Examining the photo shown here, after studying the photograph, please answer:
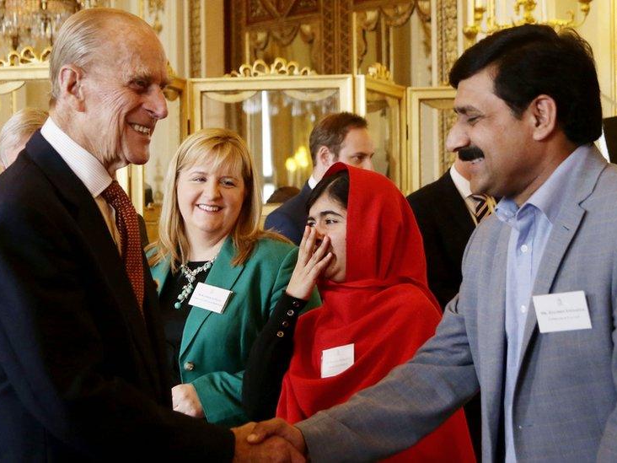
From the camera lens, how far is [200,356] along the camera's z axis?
328 cm

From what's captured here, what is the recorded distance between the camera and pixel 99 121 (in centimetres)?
225

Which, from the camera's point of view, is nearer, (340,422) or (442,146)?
(340,422)

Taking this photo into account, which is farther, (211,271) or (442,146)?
(442,146)

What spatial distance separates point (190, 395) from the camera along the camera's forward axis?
3150mm

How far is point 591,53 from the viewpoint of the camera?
2349 mm

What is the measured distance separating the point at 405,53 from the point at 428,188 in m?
6.28

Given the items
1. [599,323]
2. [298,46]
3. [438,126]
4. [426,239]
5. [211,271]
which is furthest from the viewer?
[298,46]

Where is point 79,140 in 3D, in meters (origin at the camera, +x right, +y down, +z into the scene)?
(-0.52, -0.21, 2.24)

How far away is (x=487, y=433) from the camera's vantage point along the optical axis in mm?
2261

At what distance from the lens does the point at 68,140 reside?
223cm

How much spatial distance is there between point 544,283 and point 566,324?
10 cm

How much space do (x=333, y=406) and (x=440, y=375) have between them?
0.48 metres

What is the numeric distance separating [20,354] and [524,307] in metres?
1.07

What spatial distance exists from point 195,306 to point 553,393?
1541 mm

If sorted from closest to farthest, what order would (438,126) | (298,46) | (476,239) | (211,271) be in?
(476,239) < (211,271) < (438,126) < (298,46)

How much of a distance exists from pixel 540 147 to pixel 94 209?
100 cm

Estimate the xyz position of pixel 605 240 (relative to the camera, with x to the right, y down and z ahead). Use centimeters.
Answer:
(60, 2, 204)

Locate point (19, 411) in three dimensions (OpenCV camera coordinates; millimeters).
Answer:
(-566, 354, 1945)

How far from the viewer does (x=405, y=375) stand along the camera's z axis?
2625 mm

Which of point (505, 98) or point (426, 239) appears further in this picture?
point (426, 239)

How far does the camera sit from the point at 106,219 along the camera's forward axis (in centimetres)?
225

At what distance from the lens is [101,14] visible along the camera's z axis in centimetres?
228
